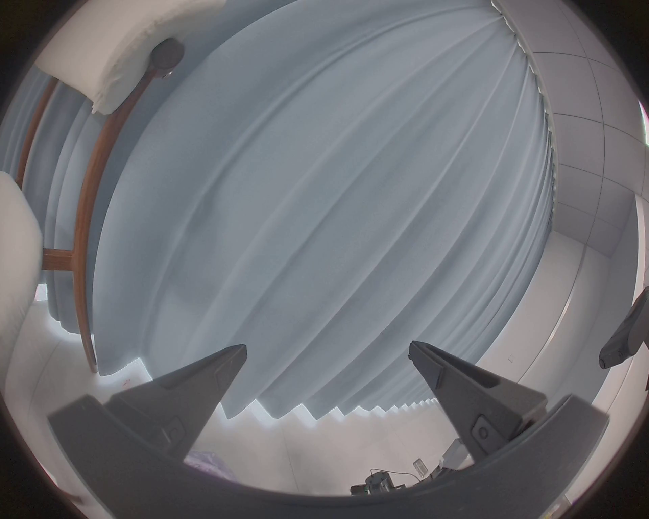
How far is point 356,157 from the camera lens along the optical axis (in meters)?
0.323

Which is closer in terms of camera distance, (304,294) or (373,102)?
(373,102)

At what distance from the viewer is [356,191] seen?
34.3cm

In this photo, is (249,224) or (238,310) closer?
(249,224)

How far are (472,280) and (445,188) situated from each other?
1.421 feet

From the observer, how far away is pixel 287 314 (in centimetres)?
37.0

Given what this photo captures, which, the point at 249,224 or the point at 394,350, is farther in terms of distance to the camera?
the point at 394,350

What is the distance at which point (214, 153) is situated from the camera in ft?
0.716

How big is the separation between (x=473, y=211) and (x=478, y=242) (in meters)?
0.172

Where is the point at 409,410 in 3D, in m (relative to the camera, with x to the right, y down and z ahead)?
(0.664, 1.183, 1.019)

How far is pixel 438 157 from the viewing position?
0.966 ft

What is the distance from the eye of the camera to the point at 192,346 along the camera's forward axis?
0.909 ft

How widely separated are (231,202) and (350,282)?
10.11 inches

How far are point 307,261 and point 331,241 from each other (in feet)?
0.217

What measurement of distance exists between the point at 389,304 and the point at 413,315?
165 millimetres

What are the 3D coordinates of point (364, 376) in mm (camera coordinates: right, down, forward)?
(141, 413, 543)

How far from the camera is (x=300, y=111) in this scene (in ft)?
0.747

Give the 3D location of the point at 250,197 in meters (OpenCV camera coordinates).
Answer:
(-0.115, -0.097, 0.252)

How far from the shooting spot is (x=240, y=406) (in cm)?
38.0

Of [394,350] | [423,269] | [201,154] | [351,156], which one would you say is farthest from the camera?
[394,350]

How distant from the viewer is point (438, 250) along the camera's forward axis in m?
0.393

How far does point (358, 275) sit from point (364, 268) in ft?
0.058

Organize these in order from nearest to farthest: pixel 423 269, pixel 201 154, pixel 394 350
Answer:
pixel 201 154
pixel 423 269
pixel 394 350
